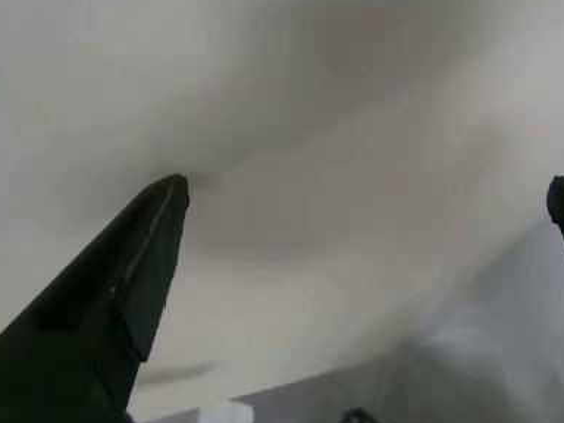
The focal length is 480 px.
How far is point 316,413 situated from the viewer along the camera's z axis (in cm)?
76.9

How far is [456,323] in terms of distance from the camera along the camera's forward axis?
0.69m

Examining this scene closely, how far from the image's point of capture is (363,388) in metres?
0.74

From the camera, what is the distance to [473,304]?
68.1cm

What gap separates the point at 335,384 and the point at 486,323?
253mm

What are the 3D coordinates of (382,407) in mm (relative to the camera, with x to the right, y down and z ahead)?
(152, 297, 718)

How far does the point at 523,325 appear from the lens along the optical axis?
643 millimetres

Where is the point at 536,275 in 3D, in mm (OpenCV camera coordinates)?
(360, 91, 644)

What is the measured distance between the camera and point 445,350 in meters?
0.69

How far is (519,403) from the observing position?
2.058 ft

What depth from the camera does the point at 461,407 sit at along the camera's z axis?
0.66 meters

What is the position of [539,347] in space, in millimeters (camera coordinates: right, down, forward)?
(354, 188, 627)

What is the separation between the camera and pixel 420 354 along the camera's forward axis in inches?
27.71
